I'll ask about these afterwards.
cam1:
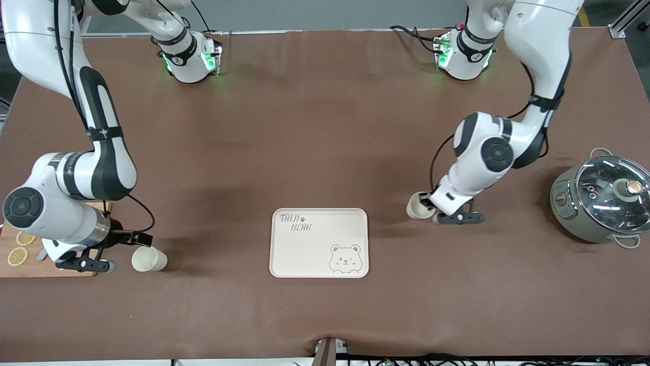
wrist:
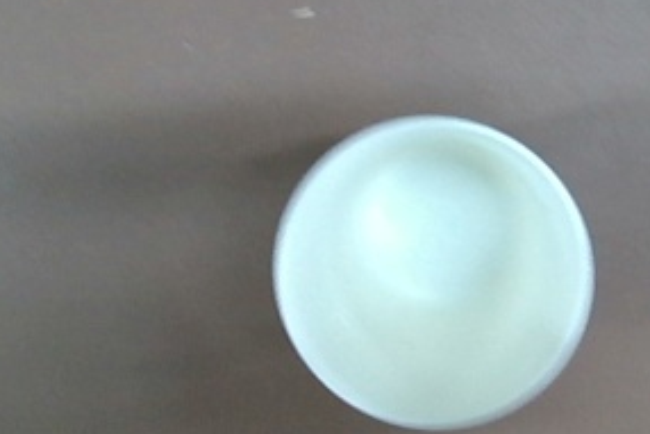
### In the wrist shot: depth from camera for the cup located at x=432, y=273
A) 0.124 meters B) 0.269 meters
B

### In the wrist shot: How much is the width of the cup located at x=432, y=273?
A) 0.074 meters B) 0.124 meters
A

